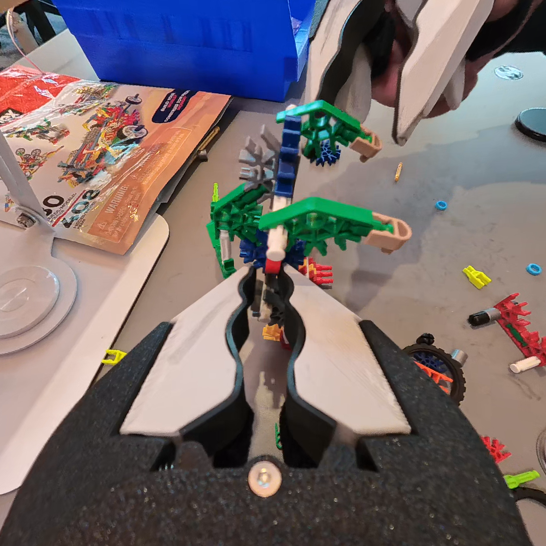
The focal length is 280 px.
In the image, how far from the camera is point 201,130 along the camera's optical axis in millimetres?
315

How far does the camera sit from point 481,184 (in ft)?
0.96

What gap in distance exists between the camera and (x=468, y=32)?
0.13 meters

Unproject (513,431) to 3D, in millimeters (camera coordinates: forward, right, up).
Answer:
(168, 149, -100)

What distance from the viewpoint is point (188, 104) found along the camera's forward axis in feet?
1.13

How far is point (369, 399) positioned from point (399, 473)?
0.02 m

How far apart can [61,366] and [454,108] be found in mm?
292

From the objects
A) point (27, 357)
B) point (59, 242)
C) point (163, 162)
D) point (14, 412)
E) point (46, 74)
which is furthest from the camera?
point (46, 74)

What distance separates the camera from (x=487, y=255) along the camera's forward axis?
0.24 metres

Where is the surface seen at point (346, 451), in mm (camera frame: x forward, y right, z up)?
(55, 15, -37)

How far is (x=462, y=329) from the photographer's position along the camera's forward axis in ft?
0.68

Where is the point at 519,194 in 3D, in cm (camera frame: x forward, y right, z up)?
(28.4, 23.8, 7.3)

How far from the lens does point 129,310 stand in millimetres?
216

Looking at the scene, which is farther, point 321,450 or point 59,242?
point 59,242

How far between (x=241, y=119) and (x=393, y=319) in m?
0.29

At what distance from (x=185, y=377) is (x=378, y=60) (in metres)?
0.22

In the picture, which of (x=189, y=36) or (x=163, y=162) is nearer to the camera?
(x=163, y=162)

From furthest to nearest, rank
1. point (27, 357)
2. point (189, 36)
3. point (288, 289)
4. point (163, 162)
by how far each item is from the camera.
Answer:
point (189, 36) > point (163, 162) > point (27, 357) > point (288, 289)

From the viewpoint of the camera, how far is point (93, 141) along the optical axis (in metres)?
0.33

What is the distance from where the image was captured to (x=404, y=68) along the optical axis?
130mm

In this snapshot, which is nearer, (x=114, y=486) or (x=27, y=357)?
(x=114, y=486)

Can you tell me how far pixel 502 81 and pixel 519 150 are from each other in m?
0.15

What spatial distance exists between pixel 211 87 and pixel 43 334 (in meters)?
0.35
